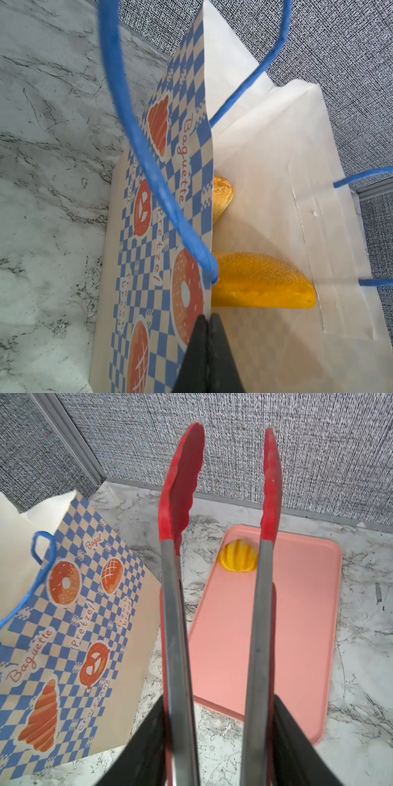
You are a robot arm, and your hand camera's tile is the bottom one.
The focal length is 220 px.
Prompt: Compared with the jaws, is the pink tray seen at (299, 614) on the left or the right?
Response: right

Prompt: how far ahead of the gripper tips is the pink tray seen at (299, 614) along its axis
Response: 30.2 cm

